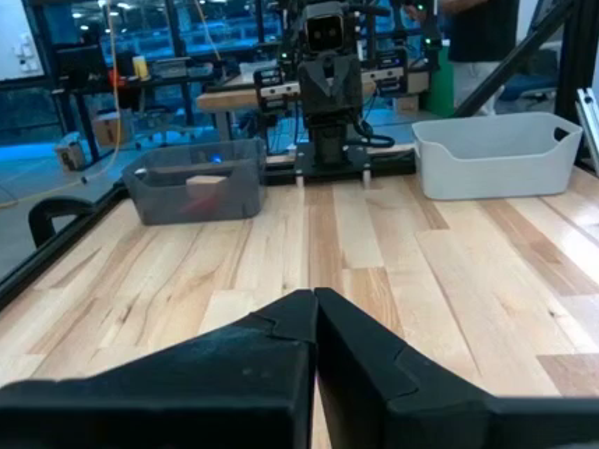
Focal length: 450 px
**Question:** Distance of the point at x=129, y=63 from the lens?
[1] 6.50 m
[2] 4.09 m
**Answer:** [2] 4.09 m

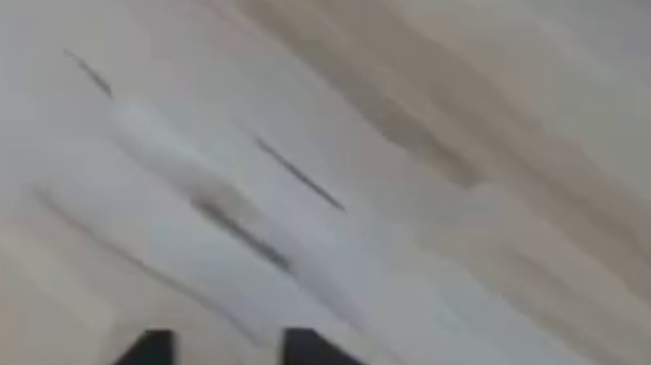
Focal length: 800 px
**Question:** Distance of the point at x=477, y=127 from the lens?
[1] 0.12 m
[2] 0.21 m
[3] 0.39 m
**Answer:** [2] 0.21 m

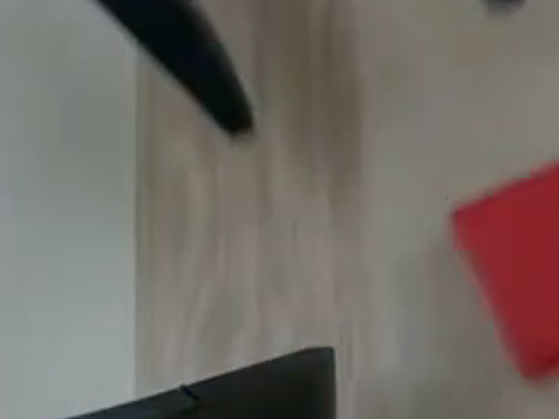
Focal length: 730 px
**Question:** Distance of the point at x=10, y=120 from the lens?
[1] 0.03 m
[2] 0.10 m
[3] 0.06 m
[4] 0.17 m
**Answer:** [4] 0.17 m

